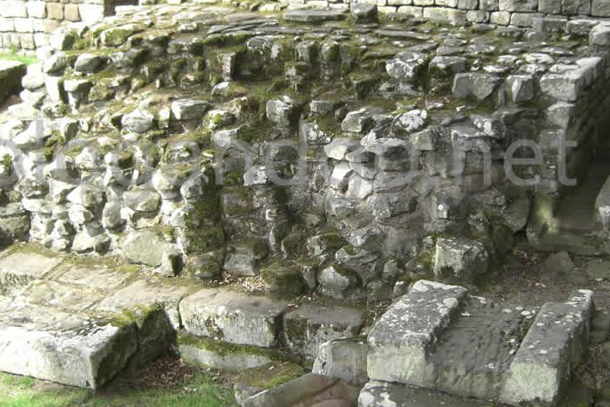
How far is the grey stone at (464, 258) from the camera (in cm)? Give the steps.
Edges: (432, 260), (489, 260)
True size ~ 34.4 cm
Size in pixels = 489 - 432 = 57 px
Focal length ~ 860 px
Depth = focal length * true size / size in pixels = 860 * 34.4 / 57 = 519.0 cm
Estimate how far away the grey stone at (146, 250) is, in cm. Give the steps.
Edges: (120, 247), (167, 247)
True size ~ 33.5 cm
Size in pixels = 167 - 120 = 47 px
Depth = focal length * true size / size in pixels = 860 * 33.5 / 47 = 613.0 cm
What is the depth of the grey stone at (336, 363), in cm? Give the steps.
Edges: (313, 362), (366, 362)
True size ~ 28.5 cm
Size in pixels = 366 - 313 = 53 px
Depth = focal length * true size / size in pixels = 860 * 28.5 / 53 = 462.5 cm
